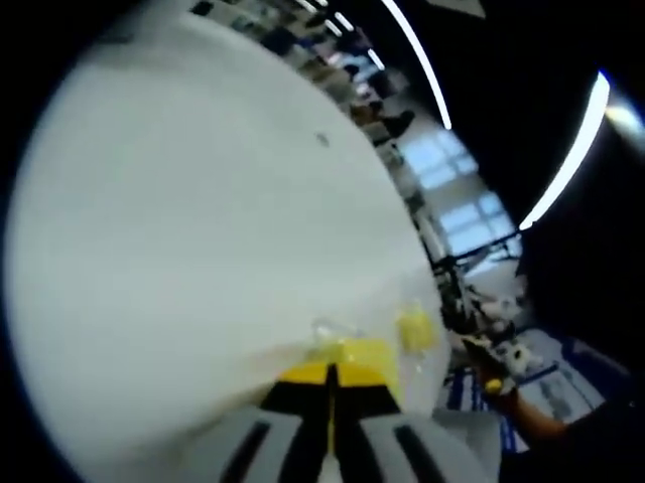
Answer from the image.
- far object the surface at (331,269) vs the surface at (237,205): The surface at (331,269).
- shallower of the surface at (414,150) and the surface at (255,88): The surface at (255,88).
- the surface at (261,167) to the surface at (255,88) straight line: 21.5 cm.
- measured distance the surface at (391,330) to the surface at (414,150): 517.3 cm.
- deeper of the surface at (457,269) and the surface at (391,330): The surface at (457,269).
